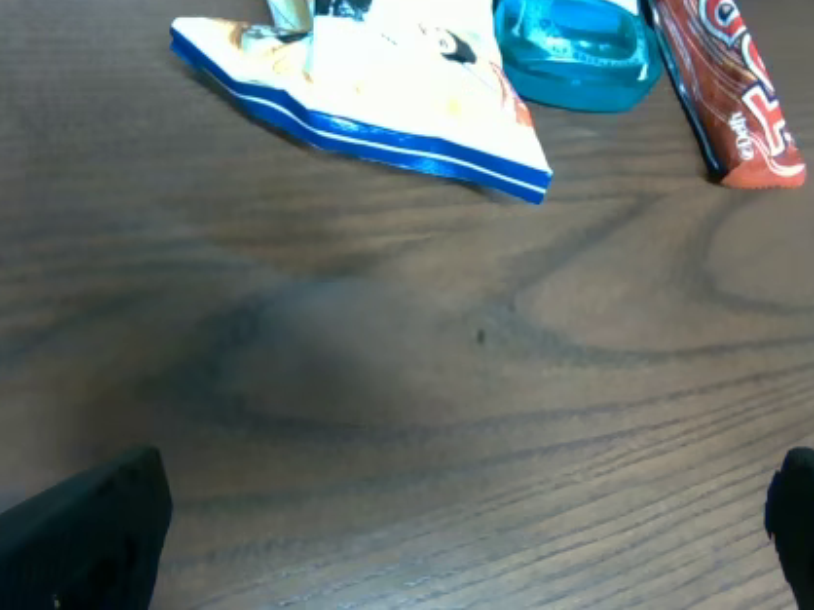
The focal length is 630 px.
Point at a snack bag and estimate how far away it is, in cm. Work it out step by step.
Position in the image: (372, 75)
Endpoints: (180, 55), (499, 55)
Size in pixels = 499 - 180 = 319 px
Real size: about 11.8 cm
Depth = focal length * real size / size in pixels = 630 * 11.8 / 319 = 23.3 cm
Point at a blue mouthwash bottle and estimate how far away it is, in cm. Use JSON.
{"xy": [575, 41], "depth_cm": 26.7}
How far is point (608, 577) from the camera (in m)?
0.22
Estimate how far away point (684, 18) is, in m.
0.31
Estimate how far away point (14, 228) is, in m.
0.20
